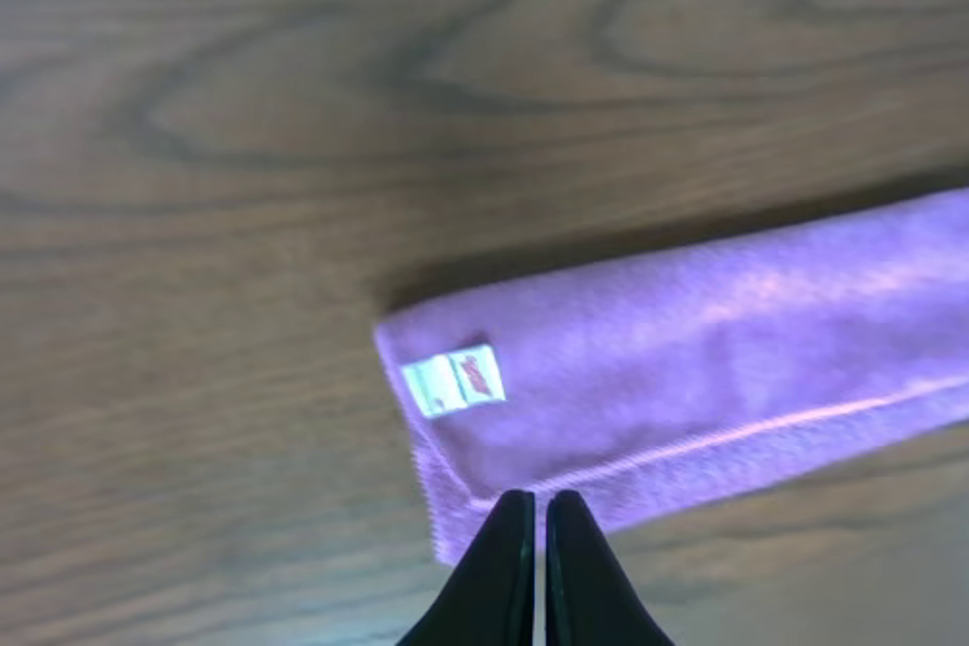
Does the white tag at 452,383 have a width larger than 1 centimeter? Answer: Yes.
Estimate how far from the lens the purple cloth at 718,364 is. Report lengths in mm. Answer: 255 millimeters.
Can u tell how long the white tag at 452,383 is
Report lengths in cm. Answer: 3.2 centimeters.
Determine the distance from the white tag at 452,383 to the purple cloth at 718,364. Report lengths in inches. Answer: 4.2 inches.
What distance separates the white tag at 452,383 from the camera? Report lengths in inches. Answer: 9.1 inches.
